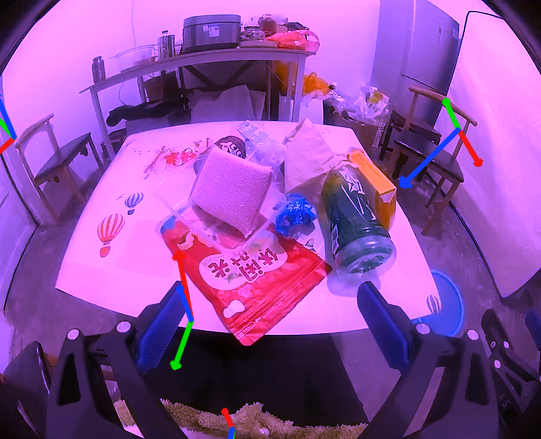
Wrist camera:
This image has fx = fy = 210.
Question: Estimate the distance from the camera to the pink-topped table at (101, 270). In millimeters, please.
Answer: About 218 millimeters

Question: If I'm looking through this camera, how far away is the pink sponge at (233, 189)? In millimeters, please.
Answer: About 250 millimeters

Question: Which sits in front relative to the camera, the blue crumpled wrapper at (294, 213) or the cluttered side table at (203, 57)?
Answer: The blue crumpled wrapper

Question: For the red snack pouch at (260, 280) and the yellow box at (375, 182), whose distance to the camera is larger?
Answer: The yellow box

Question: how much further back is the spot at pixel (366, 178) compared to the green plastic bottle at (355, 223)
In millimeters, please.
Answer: About 72 millimeters

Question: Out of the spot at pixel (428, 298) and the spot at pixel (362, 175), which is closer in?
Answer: The spot at pixel (428, 298)

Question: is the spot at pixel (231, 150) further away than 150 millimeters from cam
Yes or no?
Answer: Yes

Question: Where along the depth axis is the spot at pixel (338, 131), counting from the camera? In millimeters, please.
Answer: About 544 millimeters

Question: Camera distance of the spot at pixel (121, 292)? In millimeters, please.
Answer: About 203 millimeters

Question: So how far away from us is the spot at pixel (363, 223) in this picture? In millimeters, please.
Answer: About 208 millimeters

